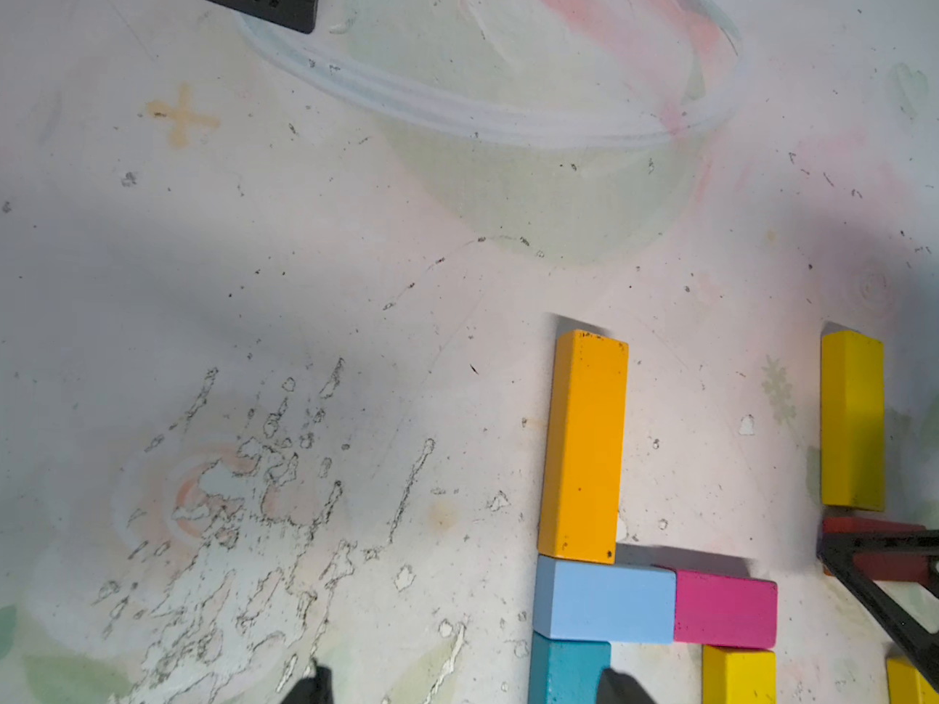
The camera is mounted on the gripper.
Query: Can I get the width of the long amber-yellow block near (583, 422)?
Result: 3.2 centimetres.
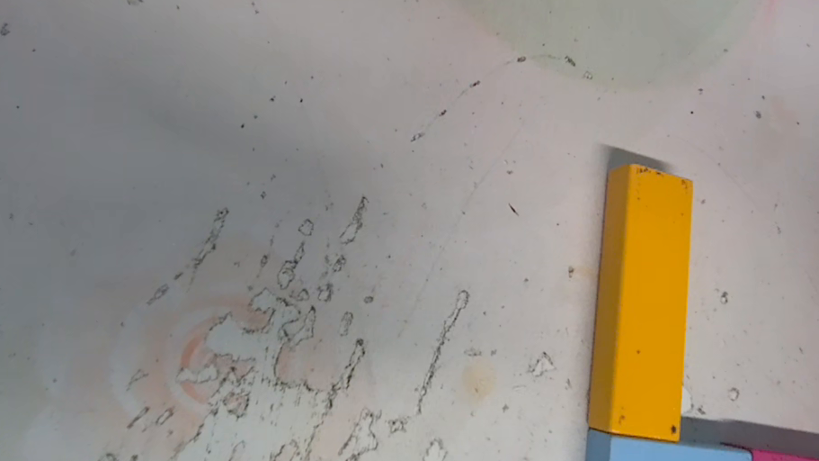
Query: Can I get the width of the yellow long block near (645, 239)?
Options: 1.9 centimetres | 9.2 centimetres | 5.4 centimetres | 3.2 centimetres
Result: 3.2 centimetres
